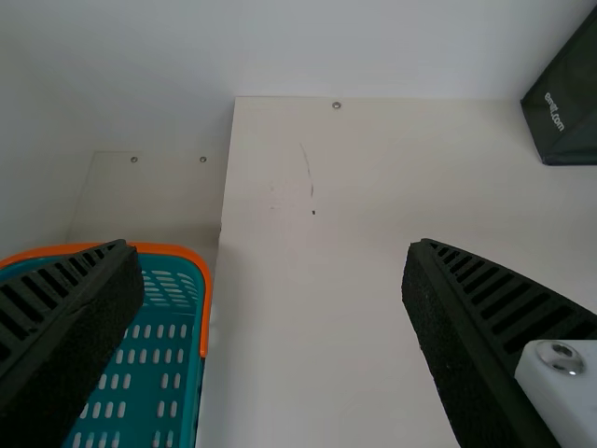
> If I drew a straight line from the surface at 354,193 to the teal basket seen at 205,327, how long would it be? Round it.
Approx. 27 centimetres
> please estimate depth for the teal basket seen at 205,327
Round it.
Approx. 37 centimetres
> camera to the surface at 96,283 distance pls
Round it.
Approx. 9 centimetres
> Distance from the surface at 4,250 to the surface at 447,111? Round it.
Approx. 71 centimetres
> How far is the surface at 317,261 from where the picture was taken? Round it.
Approx. 47 centimetres
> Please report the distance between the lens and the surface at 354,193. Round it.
Approx. 52 centimetres
